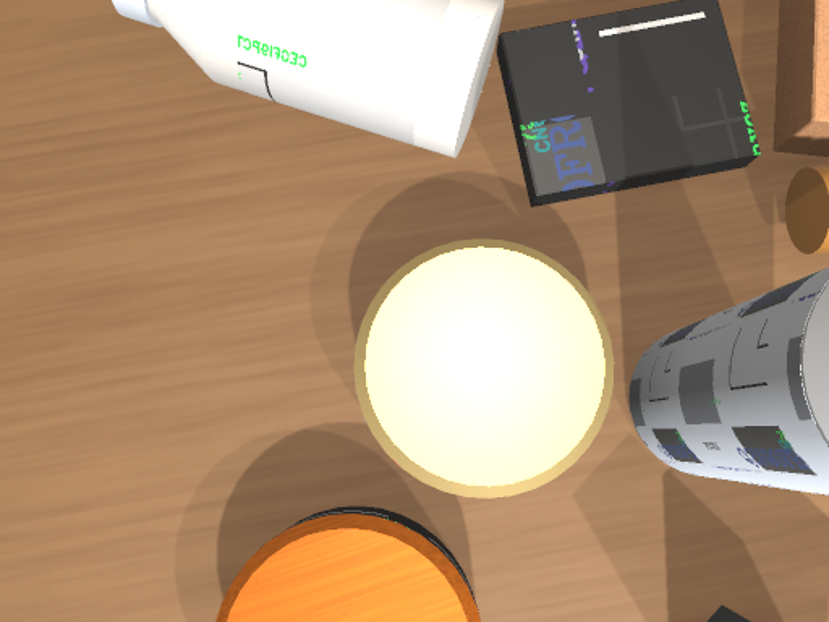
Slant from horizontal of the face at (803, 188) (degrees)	90
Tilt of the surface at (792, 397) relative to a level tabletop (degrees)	90
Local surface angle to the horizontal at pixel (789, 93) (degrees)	90
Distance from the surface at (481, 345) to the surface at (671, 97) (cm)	12.0
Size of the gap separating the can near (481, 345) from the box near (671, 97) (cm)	2.3
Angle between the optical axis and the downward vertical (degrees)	9
